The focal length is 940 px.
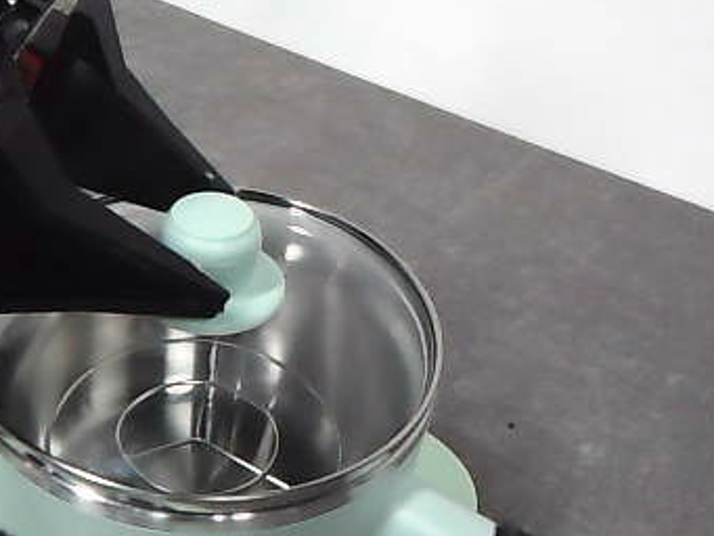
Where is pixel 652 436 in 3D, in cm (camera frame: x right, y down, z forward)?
(15.3, 8.9, 50.8)

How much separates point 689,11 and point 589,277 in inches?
7.47

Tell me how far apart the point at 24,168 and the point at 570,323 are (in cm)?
41.3

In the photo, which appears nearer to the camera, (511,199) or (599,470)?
(599,470)

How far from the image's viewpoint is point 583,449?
492 millimetres

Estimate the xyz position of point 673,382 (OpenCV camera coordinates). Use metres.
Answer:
(0.174, 0.064, 0.546)

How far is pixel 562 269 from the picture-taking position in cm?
62.0

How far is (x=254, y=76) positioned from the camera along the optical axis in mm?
779

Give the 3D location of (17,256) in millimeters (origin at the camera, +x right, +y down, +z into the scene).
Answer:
(-87, -3, 235)

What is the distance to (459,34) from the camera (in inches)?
29.33

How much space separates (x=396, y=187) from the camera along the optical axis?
2.208 ft

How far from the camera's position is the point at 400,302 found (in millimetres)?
335

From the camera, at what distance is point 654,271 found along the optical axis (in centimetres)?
63.2

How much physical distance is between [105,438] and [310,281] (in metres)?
0.10

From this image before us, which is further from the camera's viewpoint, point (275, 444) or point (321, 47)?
point (321, 47)

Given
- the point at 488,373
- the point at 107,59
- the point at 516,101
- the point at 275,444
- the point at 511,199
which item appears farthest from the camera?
the point at 516,101

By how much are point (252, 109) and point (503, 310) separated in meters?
0.27

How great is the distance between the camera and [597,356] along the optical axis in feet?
1.82

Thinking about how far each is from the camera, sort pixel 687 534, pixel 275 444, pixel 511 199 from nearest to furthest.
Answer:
pixel 275 444, pixel 687 534, pixel 511 199

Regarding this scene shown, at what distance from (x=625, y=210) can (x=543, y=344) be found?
17.5cm

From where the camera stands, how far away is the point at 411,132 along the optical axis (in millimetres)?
739

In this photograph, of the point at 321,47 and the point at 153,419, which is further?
the point at 321,47

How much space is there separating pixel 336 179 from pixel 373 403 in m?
0.35
